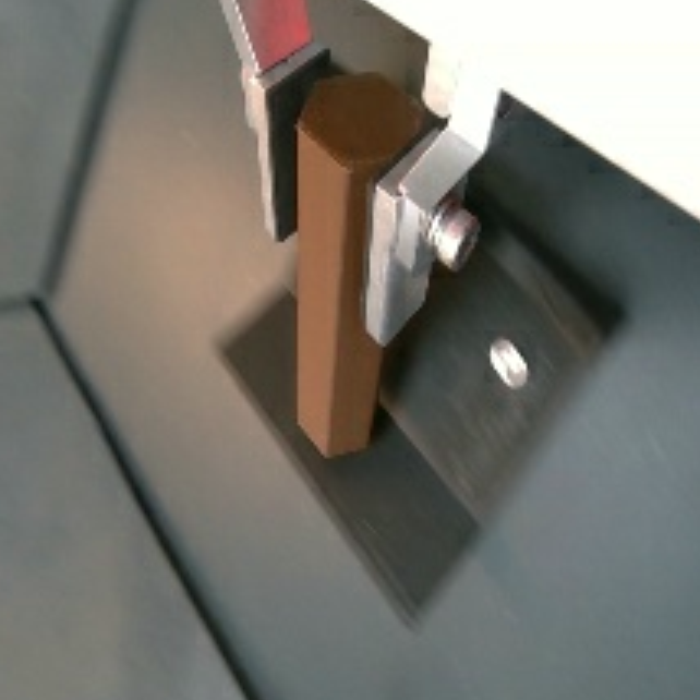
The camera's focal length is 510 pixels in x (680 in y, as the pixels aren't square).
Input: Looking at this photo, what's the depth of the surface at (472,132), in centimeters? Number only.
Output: 10.7
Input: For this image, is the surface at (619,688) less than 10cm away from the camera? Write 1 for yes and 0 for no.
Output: 0
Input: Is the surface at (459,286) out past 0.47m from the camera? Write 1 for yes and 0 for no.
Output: 0
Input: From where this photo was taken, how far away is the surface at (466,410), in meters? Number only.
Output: 0.200
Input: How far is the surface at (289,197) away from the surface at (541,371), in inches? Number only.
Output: 4.0
